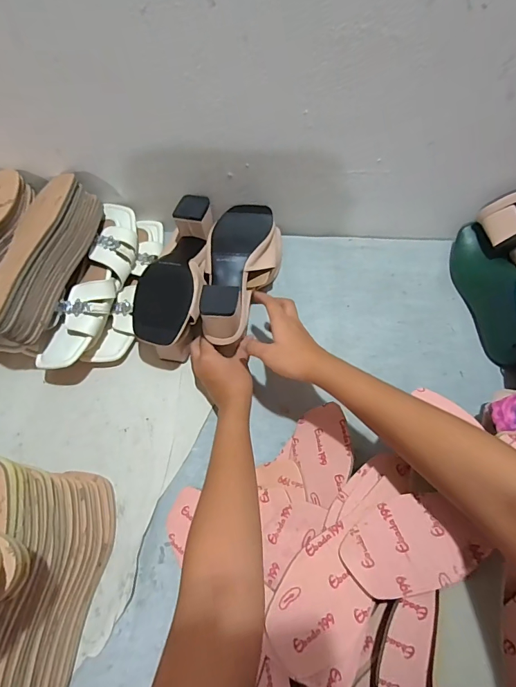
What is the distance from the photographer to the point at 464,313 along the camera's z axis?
609 mm

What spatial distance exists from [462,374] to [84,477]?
20.82 inches

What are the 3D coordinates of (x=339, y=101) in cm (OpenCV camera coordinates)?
(9.4, -27.6, 46.4)

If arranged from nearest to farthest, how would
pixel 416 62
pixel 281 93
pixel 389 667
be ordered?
pixel 389 667 < pixel 416 62 < pixel 281 93

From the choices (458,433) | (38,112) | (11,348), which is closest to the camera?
(458,433)

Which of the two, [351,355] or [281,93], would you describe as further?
[351,355]

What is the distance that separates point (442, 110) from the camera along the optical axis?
47.0cm

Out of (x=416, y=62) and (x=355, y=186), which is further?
(x=355, y=186)

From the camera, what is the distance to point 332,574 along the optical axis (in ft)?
1.31

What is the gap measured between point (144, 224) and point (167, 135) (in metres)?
0.17

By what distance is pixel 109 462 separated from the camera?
542mm

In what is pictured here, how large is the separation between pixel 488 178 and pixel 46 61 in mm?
579

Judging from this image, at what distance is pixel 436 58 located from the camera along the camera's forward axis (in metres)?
0.42

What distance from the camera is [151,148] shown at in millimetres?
559

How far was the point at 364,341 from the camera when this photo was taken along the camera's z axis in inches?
23.64

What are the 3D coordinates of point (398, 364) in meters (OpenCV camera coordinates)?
(0.209, 0.032, 0.588)

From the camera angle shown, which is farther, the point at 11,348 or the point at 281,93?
the point at 11,348

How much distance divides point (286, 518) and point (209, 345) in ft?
0.77

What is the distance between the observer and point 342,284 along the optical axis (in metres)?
0.64

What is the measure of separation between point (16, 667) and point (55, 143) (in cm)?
60.9

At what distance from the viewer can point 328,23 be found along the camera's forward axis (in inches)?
15.31

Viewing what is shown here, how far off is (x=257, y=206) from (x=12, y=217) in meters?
0.35

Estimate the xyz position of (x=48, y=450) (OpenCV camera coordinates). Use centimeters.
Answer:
(-28.7, 14.7, 54.9)
